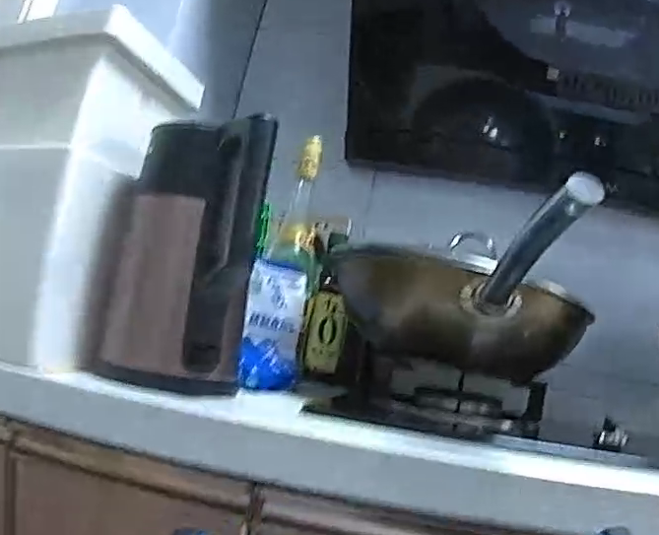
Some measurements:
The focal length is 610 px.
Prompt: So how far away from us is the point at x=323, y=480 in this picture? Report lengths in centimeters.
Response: Its depth is about 43.6 cm.

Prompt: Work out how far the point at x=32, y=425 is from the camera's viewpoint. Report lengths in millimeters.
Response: 505 mm.

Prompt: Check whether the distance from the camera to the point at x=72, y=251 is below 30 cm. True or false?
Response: False.

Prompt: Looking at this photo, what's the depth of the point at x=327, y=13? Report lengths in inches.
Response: It's 44.8 in away.

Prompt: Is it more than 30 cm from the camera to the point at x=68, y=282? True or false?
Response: True.

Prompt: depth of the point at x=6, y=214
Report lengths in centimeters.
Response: It's 54.6 cm away.

